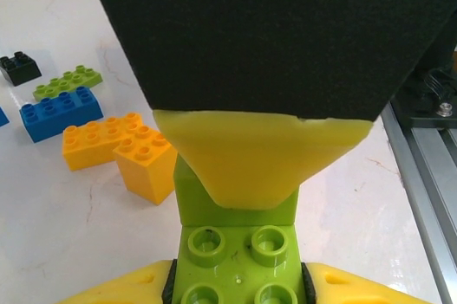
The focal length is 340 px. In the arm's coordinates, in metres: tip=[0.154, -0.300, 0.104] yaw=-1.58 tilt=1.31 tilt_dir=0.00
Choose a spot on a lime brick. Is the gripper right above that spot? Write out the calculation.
Lime brick: pixel (238, 286)
Going straight down, the gripper lands at: (242, 282)
Offset right in the picture ≈ 0.000 m
Offset up in the picture ≈ -0.008 m
Picture right, in the arm's axes = (cos(yaw), sin(yaw)) = (cos(-1.58), sin(-1.58)) = (-0.009, -1.000)
Picture up, in the arm's axes = (-sin(yaw), cos(yaw)) = (1.000, -0.009)
Move = offset right × picture right + offset up × picture up = 0.000 × (-0.009, -1.000) + (-0.008) × (1.000, -0.009) = (-0.008, 0.000) m
Target = tip + move = (0.154, -0.300) + (-0.008, 0.000) = (0.146, -0.300) m
Length of the move = √((-0.008)² + 0.000²) = 0.008 m
Lined up (within 0.02 m)? 0.008 < 0.02, so yes
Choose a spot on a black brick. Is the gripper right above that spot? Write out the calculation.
Black brick: pixel (18, 67)
Going straight down, the gripper lands at: (242, 282)
Offset right in the picture ≈ -0.246 m
Offset up in the picture ≈ 0.295 m
Picture right, in the arm's axes = (cos(yaw), sin(yaw)) = (cos(-1.58), sin(-1.58)) = (-0.009, -1.000)
Picture up, in the arm's axes = (-sin(yaw), cos(yaw)) = (1.000, -0.009)
Move = offset right × picture right + offset up × picture up = -0.246 × (-0.009, -1.000) + 0.295 × (1.000, -0.009) = (0.297, 0.243) m
Target = tip + move = (0.154, -0.300) + (0.297, 0.243) = (0.451, -0.057) m
Length of the move = √(0.297² + 0.243²) = 0.384 m
Lined up (within 0.02 m)? 0.384 ≥ 0.02, so no
